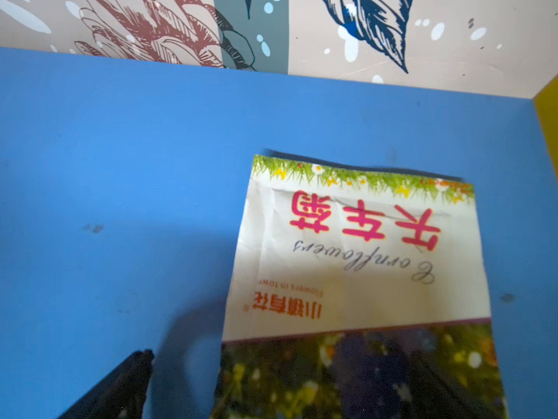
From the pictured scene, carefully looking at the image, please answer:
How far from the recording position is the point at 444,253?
0.354 feet

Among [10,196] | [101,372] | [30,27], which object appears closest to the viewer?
[101,372]

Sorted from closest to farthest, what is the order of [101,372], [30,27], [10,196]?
[101,372] → [10,196] → [30,27]

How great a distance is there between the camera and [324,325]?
9.7 centimetres

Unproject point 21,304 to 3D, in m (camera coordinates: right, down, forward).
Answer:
(-0.110, 0.038, 0.109)

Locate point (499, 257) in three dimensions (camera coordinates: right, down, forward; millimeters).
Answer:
(94, 19, 113)

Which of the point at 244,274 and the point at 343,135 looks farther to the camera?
the point at 343,135

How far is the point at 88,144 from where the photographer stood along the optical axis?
0.465 ft

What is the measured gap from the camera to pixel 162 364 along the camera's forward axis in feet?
0.325

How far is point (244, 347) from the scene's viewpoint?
9.5 centimetres

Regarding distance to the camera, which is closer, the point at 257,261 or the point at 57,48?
the point at 257,261

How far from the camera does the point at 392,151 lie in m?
0.136

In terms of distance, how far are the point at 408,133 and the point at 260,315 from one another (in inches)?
4.50

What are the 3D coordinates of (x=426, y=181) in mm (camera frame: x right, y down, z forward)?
(67, -12, 122)

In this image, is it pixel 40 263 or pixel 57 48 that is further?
pixel 57 48

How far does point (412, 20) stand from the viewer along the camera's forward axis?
0.274 metres

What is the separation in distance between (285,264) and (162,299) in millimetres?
54

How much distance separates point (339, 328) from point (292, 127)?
0.097m

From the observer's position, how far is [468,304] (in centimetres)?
10.0

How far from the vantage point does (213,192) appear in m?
0.129

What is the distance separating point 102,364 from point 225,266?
58mm

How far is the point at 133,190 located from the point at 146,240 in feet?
0.090

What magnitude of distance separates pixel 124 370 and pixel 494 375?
0.126 metres
